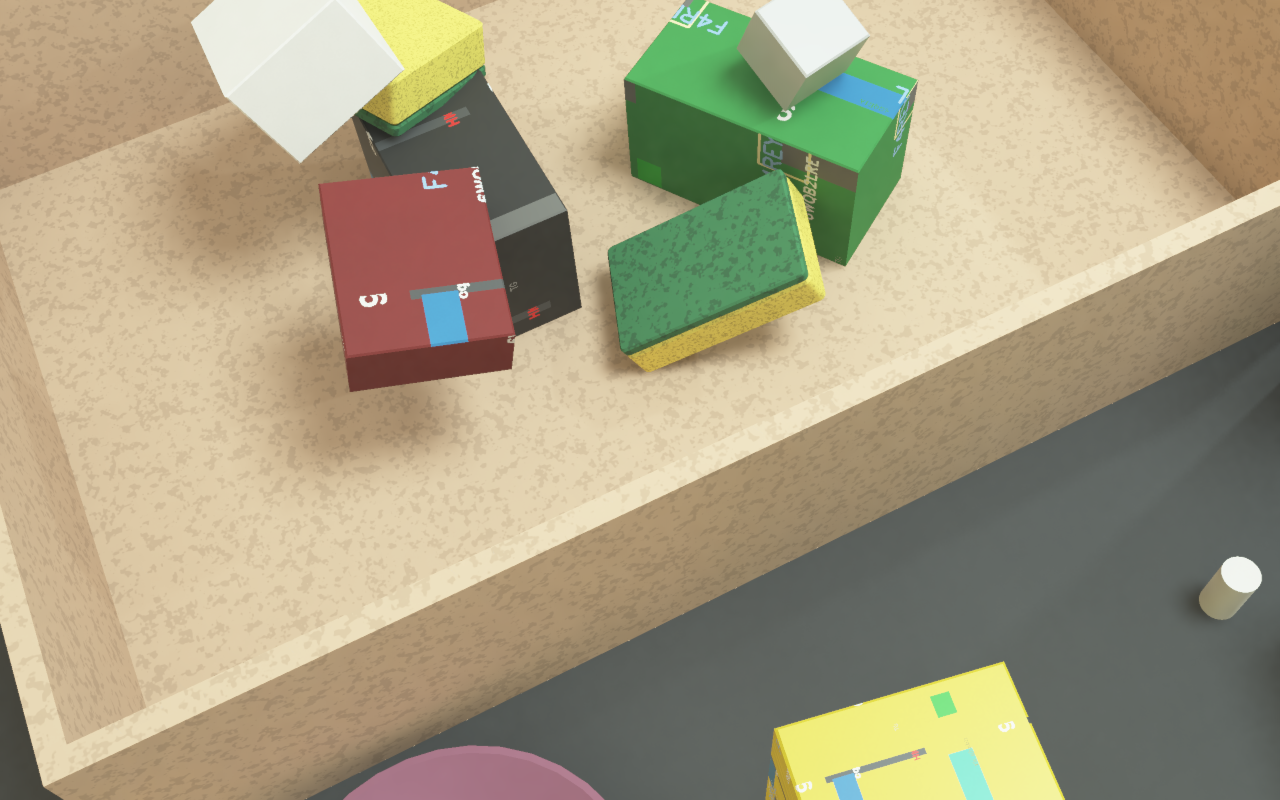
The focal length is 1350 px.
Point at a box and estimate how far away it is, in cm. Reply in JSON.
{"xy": [416, 278], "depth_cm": 55.5}
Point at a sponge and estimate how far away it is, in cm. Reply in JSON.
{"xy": [714, 272], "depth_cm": 62.5}
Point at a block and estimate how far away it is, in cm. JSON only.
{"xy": [801, 46], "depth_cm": 60.5}
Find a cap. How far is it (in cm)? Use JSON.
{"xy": [1230, 588], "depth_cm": 55.6}
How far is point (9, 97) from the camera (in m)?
0.693
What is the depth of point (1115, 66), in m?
0.737
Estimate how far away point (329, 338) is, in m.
0.674
